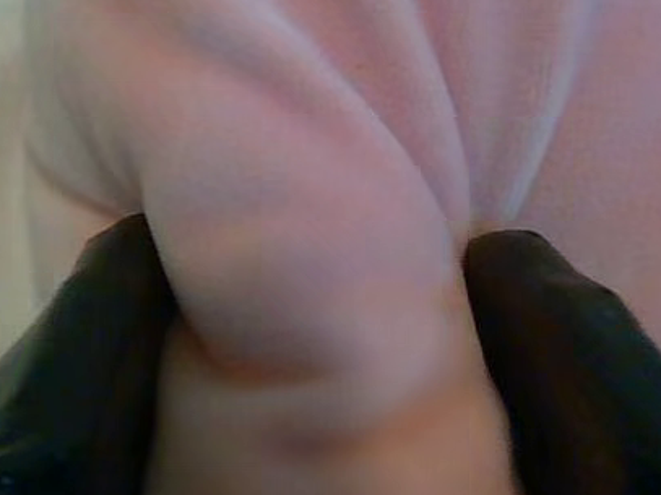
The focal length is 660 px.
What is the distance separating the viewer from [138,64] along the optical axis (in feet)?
0.25

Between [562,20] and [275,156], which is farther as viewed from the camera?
[562,20]

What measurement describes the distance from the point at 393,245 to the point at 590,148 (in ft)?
0.13

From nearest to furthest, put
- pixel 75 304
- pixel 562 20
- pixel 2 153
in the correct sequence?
1. pixel 75 304
2. pixel 562 20
3. pixel 2 153

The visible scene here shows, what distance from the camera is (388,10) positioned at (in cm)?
8.2

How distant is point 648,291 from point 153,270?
7.1cm

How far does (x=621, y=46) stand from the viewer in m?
0.10

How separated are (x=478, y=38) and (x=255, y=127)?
0.04 m

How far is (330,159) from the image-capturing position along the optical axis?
0.07 metres

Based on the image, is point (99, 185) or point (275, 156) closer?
point (275, 156)

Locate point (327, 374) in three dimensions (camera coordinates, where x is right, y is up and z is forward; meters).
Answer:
(-0.001, -0.013, 0.072)

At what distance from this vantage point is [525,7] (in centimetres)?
9.1

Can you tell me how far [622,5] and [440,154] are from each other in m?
0.04

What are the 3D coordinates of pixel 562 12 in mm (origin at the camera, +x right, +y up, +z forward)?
(32, 33, 93)

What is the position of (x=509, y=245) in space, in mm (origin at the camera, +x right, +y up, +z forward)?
(22, 0, 85)

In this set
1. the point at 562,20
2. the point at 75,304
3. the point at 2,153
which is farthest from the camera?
the point at 2,153

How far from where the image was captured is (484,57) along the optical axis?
0.297ft

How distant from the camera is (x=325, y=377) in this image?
0.236 ft

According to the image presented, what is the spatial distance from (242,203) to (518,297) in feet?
0.11

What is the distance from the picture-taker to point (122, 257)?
74 millimetres

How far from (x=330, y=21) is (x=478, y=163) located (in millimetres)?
29

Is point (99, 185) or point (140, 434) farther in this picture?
point (99, 185)

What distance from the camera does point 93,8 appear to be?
0.267 feet
